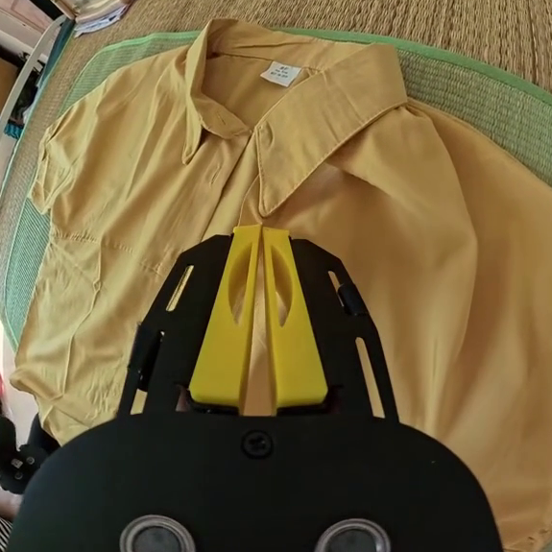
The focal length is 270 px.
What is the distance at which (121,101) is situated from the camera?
0.885 ft

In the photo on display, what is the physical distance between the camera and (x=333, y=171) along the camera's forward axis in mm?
176

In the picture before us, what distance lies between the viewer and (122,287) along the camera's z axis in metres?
0.261

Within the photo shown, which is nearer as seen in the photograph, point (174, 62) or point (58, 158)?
point (174, 62)

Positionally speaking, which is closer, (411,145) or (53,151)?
(411,145)

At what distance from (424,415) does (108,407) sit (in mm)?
332

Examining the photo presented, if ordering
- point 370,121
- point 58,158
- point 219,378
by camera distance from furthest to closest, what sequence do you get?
1. point 58,158
2. point 370,121
3. point 219,378

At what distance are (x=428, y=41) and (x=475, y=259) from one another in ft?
0.615

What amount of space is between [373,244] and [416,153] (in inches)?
2.54

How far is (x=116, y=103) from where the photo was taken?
0.272 meters

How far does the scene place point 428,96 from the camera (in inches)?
6.23

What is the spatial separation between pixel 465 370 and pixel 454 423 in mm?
39

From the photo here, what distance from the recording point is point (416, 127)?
135 millimetres

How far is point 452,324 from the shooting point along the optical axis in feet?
0.477

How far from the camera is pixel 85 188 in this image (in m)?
0.296

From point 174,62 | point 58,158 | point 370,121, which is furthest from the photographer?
point 58,158

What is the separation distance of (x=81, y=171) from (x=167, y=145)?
16.5 cm

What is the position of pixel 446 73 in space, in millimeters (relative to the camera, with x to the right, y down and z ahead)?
(141, -153, 148)

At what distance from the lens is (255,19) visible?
209 mm

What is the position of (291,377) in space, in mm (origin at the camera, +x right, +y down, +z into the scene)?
(4, 26, 67)

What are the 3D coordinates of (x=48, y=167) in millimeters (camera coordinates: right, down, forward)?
(-425, -187, 360)

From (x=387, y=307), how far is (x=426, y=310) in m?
0.026
